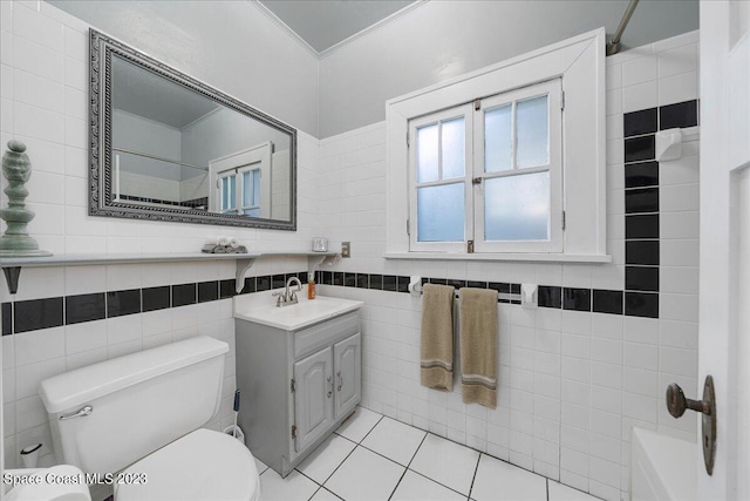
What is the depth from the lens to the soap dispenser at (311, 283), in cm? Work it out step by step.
Opposite edges: (311, 270), (311, 299)
True size parallel to the image plane ≈ 21.7 cm
Apparent size = 299 - 270 = 29 px
Focal length ≈ 280 px
Distance from the camera = focal length · true size / apparent size = 280 · 21.7 / 29 = 209.5 cm
